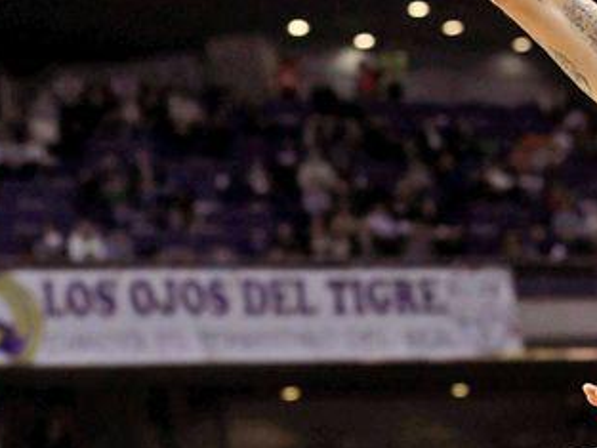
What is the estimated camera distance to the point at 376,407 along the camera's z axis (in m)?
32.3

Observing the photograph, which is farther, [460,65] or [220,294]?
[460,65]

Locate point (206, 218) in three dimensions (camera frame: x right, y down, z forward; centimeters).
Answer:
(-104, -7, 2802)

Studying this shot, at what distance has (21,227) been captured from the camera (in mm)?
27251

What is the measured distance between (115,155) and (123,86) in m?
3.96

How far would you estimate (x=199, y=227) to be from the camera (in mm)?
27648

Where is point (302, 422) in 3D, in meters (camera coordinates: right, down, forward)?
(0.06, 2.61, 32.21)

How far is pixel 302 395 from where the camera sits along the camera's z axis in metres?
32.1

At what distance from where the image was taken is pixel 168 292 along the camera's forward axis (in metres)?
26.4

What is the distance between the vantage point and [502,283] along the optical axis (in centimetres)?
2762

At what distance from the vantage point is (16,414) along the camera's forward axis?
3002 cm

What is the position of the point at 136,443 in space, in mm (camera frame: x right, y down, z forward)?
(-2023, 2753, 31011)

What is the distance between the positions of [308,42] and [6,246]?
886 centimetres

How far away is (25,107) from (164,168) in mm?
5163

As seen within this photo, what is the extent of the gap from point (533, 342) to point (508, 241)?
122cm

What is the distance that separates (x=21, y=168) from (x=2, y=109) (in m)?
4.67

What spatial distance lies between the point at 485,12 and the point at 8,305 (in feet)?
32.7

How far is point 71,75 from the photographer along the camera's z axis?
116 ft

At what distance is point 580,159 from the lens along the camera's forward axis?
3091 cm
